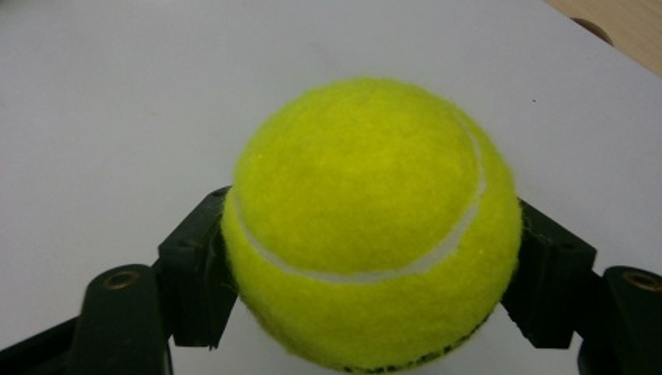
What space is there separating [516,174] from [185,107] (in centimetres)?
19.5

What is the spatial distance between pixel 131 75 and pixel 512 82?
234 mm

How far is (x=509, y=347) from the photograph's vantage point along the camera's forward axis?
16.3 cm

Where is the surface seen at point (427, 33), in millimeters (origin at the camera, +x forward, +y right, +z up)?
(216, 62, 98)

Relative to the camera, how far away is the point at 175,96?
204 mm

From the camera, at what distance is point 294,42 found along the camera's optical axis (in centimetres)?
21.5

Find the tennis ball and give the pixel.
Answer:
(373, 227)

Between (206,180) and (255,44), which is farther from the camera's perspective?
(255,44)

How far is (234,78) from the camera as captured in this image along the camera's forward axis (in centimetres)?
20.8

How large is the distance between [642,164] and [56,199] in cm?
32.7

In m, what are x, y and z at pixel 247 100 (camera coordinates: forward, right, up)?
(0.203, -0.050, 0.052)

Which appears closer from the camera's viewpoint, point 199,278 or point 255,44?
point 199,278

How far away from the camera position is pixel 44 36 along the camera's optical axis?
8.56 inches

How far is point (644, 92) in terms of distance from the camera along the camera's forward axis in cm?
20.2

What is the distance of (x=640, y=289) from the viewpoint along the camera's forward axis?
61 mm

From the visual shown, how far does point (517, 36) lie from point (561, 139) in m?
0.073

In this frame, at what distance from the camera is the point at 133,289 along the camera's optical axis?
2.40 inches

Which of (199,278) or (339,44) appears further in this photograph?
(339,44)
